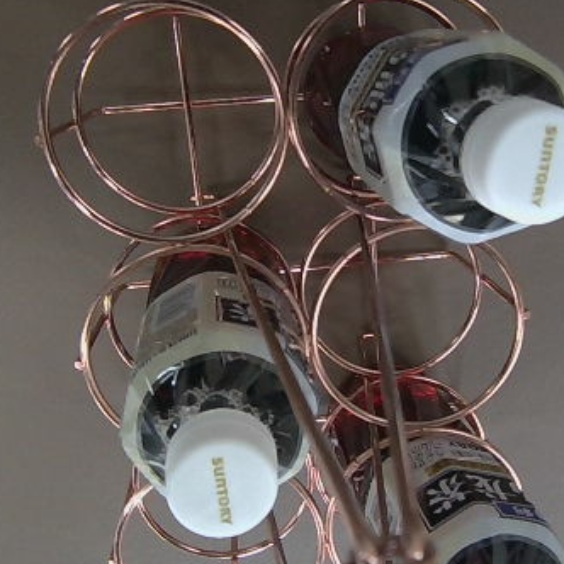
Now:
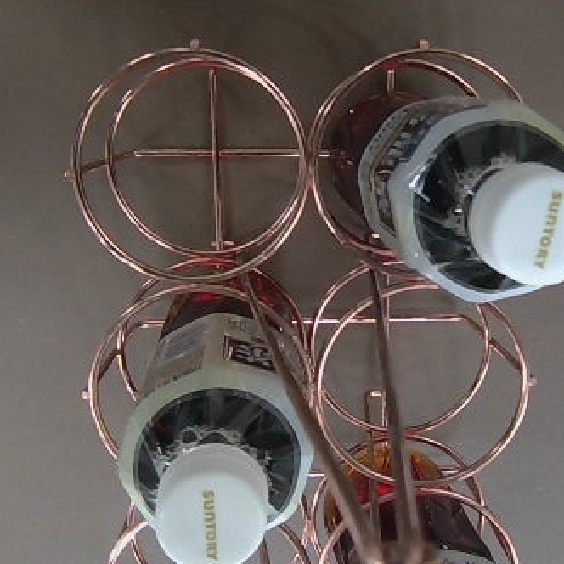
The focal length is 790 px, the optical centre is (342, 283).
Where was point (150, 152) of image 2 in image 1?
[119, 108]
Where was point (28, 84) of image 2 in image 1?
out of view
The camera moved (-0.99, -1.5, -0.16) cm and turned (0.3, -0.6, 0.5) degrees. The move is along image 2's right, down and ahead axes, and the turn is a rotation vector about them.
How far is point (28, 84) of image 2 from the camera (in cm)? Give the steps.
Same point in image 1: out of view, so can't triangulate
Depth ≈ 39.1 cm
